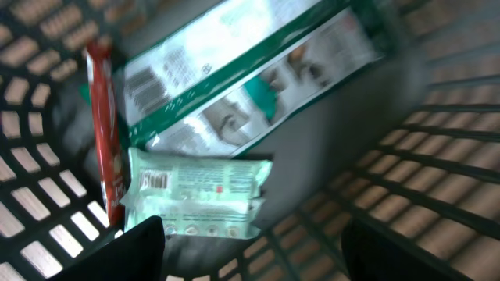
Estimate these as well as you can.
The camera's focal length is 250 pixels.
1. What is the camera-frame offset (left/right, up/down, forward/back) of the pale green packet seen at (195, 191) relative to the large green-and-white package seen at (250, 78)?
left 5.3 centimeters, then down 11.3 centimeters, then back 1.4 centimeters
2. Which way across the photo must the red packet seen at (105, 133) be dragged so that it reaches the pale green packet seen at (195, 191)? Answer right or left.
right
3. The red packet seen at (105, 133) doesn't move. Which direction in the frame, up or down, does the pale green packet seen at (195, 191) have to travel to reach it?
up
